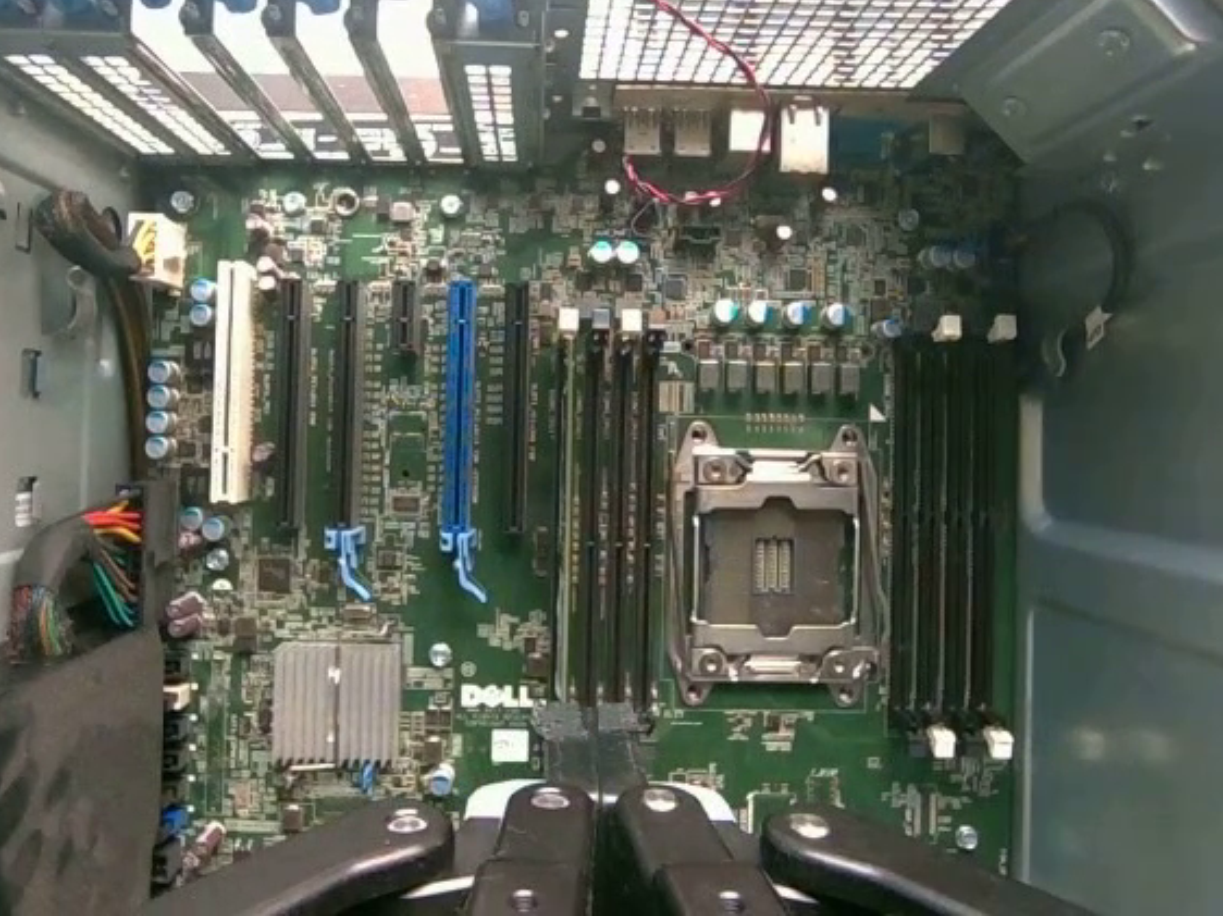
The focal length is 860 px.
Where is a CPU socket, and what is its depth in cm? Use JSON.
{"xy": [775, 573], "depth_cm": 31.5}
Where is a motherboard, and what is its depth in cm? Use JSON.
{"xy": [525, 449], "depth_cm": 31.5}
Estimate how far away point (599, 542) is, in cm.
31.5
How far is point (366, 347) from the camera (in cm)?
31.9
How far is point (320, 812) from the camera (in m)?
0.313
